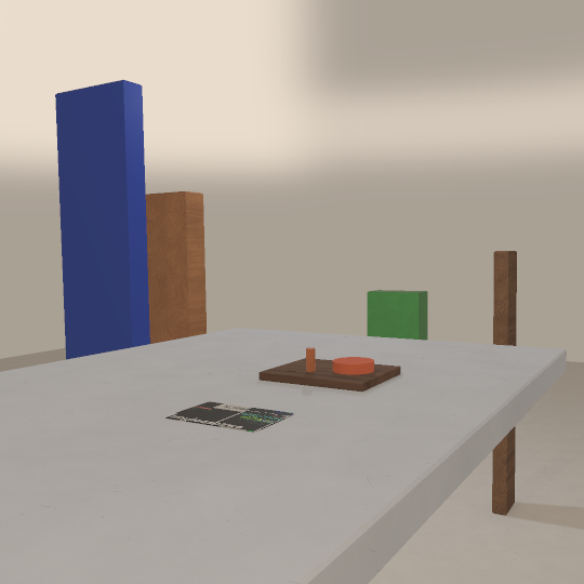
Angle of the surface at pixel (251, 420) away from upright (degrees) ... 90
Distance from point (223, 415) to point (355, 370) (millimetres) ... 158
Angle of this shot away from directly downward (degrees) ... 86
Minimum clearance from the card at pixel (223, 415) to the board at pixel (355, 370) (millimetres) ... 92
